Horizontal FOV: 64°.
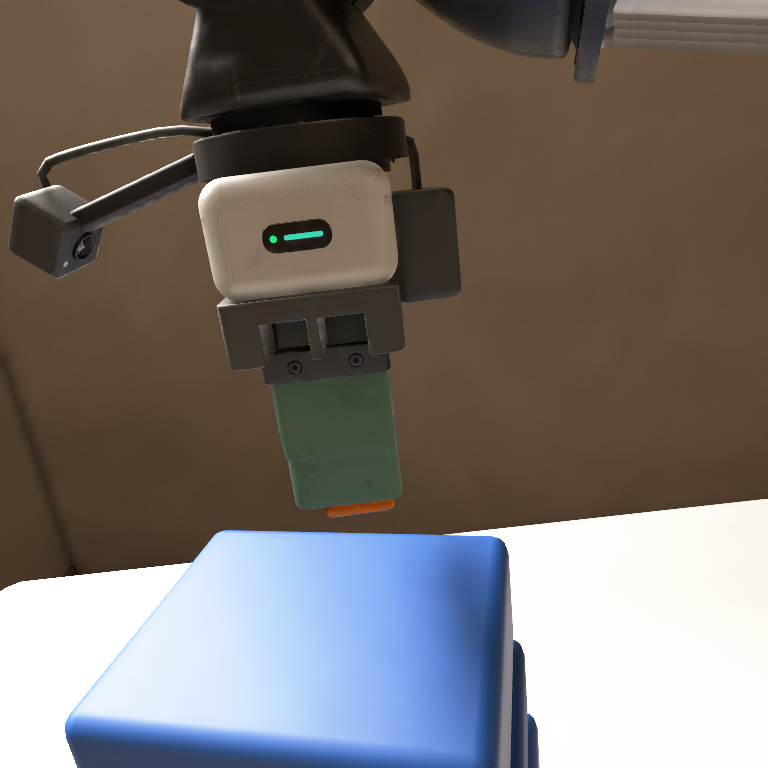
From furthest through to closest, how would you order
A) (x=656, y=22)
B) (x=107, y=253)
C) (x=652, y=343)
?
(x=652, y=343), (x=107, y=253), (x=656, y=22)

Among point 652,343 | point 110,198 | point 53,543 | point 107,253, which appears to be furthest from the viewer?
point 53,543

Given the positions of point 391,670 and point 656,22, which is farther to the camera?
point 391,670

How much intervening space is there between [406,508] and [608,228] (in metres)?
0.945

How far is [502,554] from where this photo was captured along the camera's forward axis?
28.8cm

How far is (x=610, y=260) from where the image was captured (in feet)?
5.153

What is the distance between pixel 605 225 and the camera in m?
1.542

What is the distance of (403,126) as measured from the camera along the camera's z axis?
19.5cm

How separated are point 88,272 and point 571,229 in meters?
1.232

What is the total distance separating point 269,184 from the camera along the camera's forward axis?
0.164 m

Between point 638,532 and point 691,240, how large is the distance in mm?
1234

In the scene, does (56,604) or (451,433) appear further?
(451,433)

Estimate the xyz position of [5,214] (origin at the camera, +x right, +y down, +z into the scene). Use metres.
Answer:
(-0.934, -0.418, 1.507)

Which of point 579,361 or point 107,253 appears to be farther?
point 579,361

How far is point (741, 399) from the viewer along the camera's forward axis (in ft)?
5.590

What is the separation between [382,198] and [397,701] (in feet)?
0.549

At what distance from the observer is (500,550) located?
11.39 inches

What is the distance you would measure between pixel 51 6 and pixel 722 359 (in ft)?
6.106

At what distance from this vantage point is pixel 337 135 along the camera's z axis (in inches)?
6.83

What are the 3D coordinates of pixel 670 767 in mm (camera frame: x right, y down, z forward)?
(167, 224, 357)

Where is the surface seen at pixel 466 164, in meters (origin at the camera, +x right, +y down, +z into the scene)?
(0.201, -0.535, 1.488)

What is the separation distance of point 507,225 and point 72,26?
3.620ft

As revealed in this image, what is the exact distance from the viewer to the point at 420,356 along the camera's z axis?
164.6 cm
